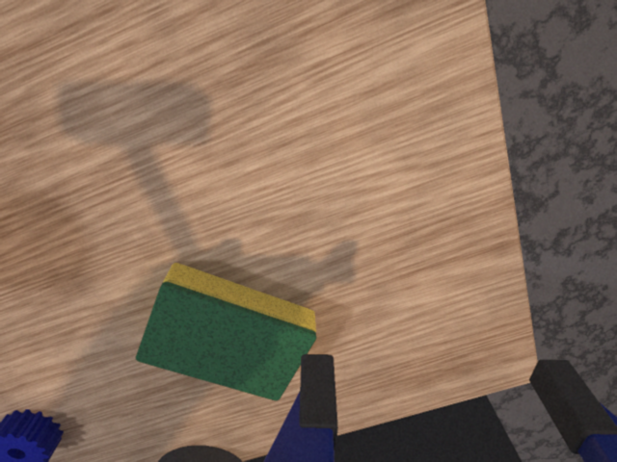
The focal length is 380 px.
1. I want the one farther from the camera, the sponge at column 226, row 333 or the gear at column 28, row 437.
gear
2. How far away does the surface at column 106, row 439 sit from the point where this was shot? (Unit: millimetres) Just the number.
347
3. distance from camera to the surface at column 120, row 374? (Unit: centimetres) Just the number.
31.2
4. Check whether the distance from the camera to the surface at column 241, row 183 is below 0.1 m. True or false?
false
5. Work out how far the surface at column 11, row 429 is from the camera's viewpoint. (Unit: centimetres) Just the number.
30.9
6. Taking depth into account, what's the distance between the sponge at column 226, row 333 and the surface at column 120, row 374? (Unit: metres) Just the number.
0.122
